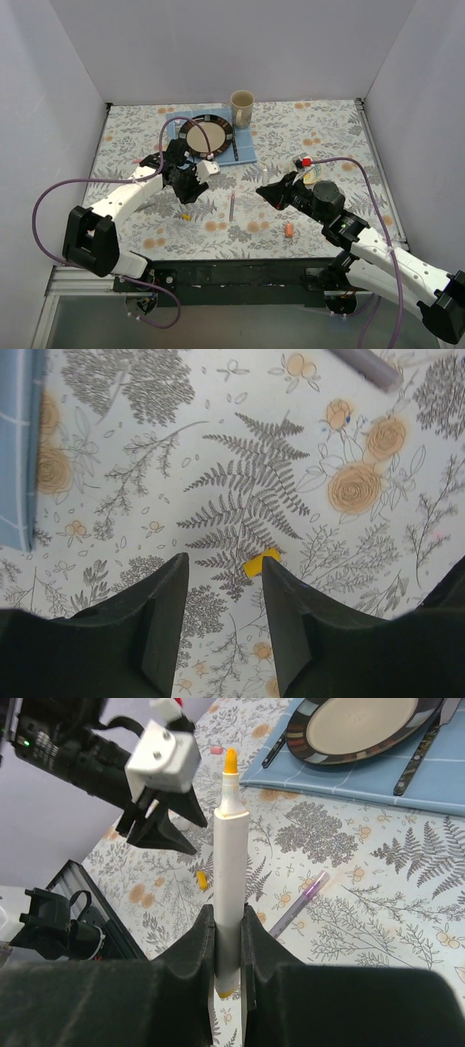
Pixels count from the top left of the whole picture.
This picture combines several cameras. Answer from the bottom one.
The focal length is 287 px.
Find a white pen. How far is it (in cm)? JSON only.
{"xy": [229, 858], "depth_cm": 10.2}
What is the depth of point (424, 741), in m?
0.365
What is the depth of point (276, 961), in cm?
7.8
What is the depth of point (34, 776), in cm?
60.4
